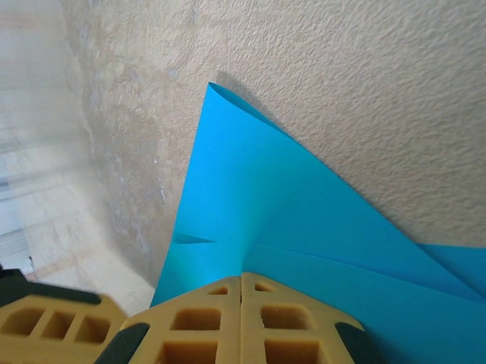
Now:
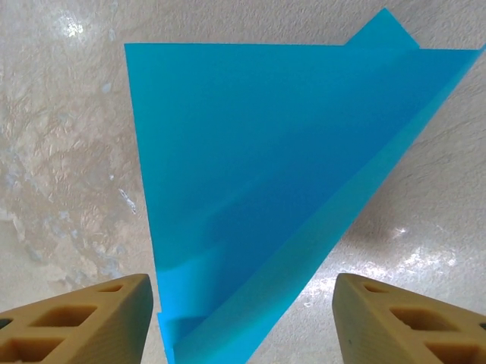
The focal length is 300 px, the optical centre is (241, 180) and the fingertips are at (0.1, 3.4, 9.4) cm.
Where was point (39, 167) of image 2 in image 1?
[110, 107]
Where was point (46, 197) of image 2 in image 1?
[110, 136]
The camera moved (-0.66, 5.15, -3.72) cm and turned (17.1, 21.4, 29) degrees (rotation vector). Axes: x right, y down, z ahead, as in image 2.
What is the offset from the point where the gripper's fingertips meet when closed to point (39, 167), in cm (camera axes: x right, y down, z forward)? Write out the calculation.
In image 1: (110, 107)
Lens distortion: small
Without the rotation = (110, 107) rotated by (-17.1, -21.4, -29) degrees = (-58, 317)
Shift in y = 317 - 167 = 150 px
Pixels from centre = 317 - 180 = 137 px
Depth = (focal length * move down - pixels from centre * move ahead) / shift = (300 * 5.15 - 137 * (-3.72)) / 150 = (1545 - (-509.64)) / 150 = 2054.64 / 150 = 13.7 cm
Right of the camera = (x - centre x) * depth / focal length = (39 - 241) * 13.7 / 300 = -9.2 cm
Down from the camera = (y - centre y) * depth / focal length = (167 - 180) * 13.7 / 300 = -0.6 cm
From the fingertips = (right, down, depth) - fingertips = (-9.2, -0.6, 13.7) - (0.1, 3.4, 9.4) = (-9.3, -4.0, 4.3) cm
Between the fingers? no
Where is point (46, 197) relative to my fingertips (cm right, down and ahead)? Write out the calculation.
In image 1: (110, 136)
Lens distortion: small
Without the rotation = (110, 136) rotated by (-17.1, -21.4, -29) degrees = (-45, 353)
Shift in y = 353 - 197 = 156 px
Pixels from centre = 353 - 180 = 173 px
Depth = (focal length * move down - pixels from centre * move ahead) / shift = (300 * 5.15 - 173 * (-3.72)) / 156 = (1545 - (-643.56)) / 156 = 2188.56 / 156 = 14.0 cm
Right of the camera = (x - centre x) * depth / focal length = (46 - 241) * 14.0 / 300 = -9.1 cm
Down from the camera = (y - centre y) * depth / focal length = (197 - 180) * 14.0 / 300 = 0.8 cm
From the fingertips = (right, down, depth) - fingertips = (-9.1, 0.8, 14.0) - (0.1, 3.4, 9.4) = (-9.2, -2.6, 4.6) cm
Between the fingers? no
